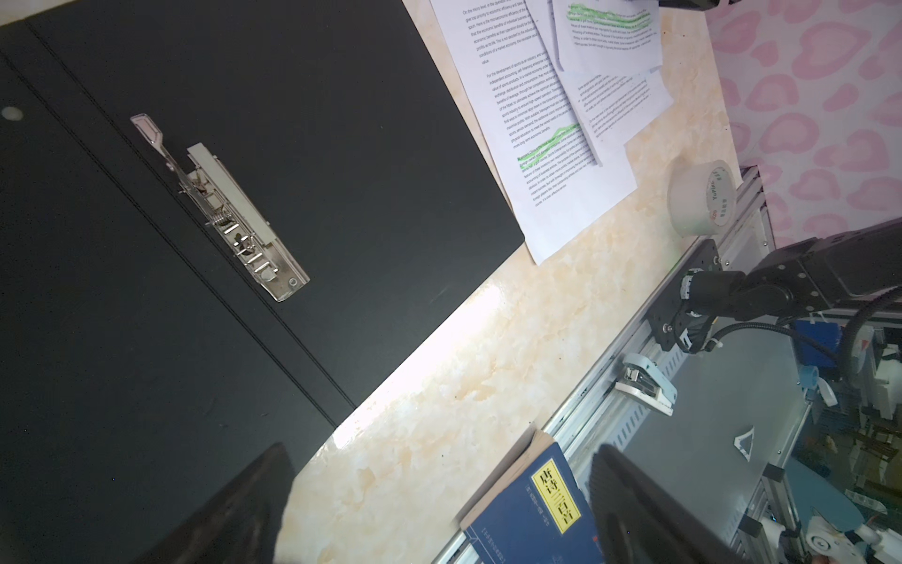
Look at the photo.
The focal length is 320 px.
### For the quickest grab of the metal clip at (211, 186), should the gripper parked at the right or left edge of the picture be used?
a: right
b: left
b

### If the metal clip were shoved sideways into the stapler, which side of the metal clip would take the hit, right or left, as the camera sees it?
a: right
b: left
a

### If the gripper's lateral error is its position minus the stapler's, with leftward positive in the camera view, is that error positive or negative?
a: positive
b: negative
a

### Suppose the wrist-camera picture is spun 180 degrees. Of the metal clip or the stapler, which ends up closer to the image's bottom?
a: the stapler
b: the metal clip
b

